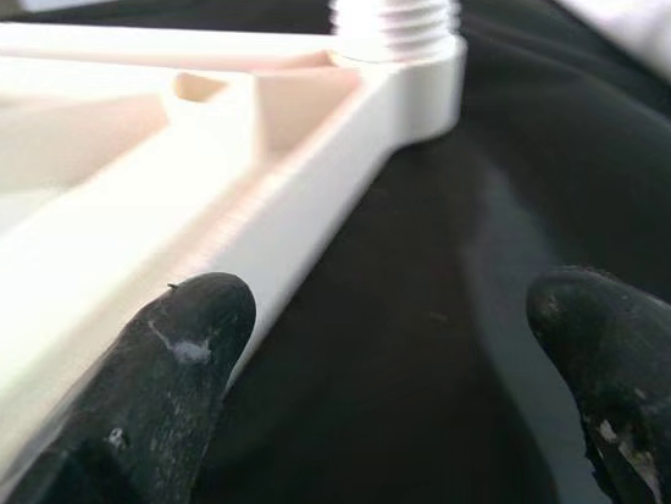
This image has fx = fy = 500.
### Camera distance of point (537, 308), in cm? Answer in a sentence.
Point (537, 308) has a depth from the camera of 9.4 centimetres.

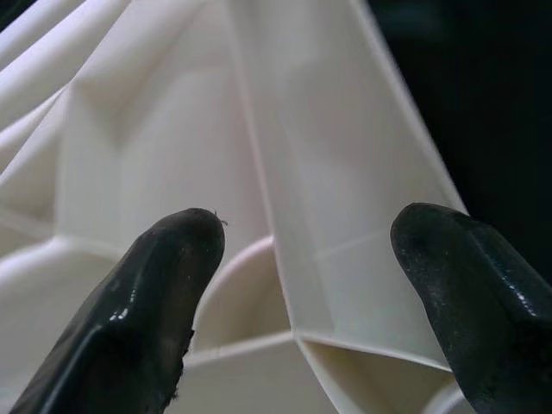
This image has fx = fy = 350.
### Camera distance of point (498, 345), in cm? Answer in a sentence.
Point (498, 345) has a depth from the camera of 6.2 centimetres.

